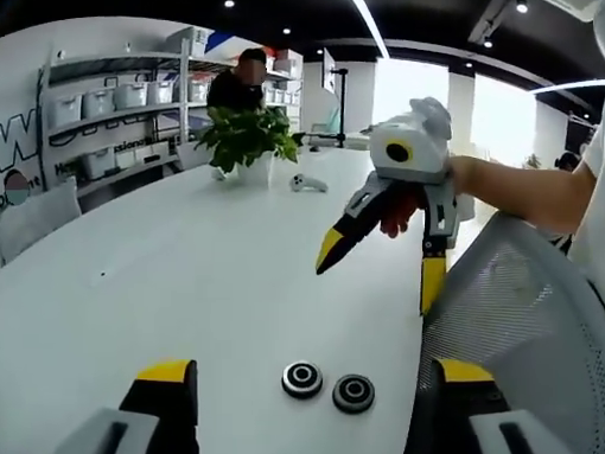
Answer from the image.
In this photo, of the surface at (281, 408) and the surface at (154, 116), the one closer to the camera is the surface at (281, 408).
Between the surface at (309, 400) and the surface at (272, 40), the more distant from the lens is the surface at (272, 40).
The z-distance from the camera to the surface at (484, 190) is 0.3m.
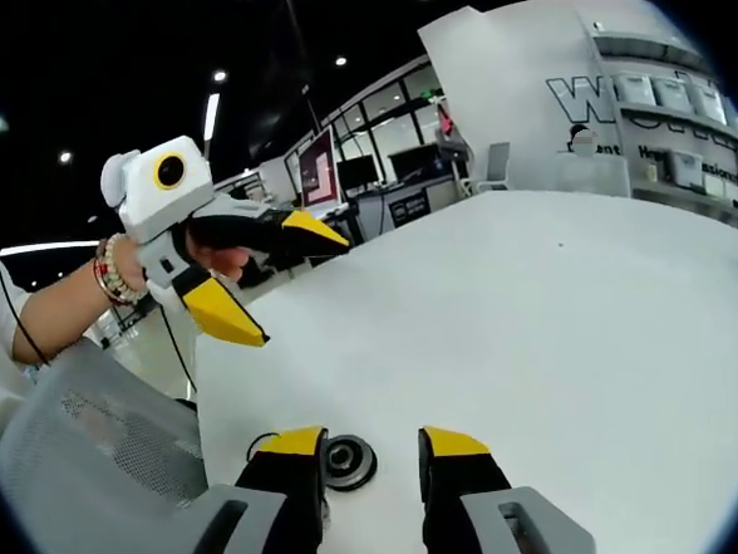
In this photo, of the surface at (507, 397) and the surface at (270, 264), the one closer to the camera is the surface at (507, 397).
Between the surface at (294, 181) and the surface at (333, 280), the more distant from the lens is the surface at (294, 181).
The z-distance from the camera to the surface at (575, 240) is 0.4m.
